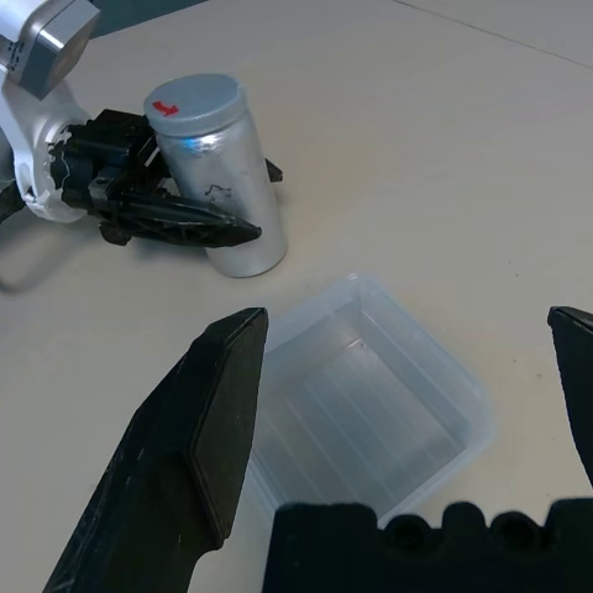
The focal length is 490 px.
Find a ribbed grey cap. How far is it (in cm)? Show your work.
Position in the image: (198, 104)
Endpoints: (147, 115), (245, 94)
Size in the image = √((245 - 147)² + (115 - 94)²) = 100 px
Real size ≈ 5.3 cm
Depth = focal length × real size / size in the image = 490 × 5.3 / 100 = 26.0 cm
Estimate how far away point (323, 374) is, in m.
0.29
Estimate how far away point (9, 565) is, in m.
0.23
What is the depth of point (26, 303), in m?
0.35
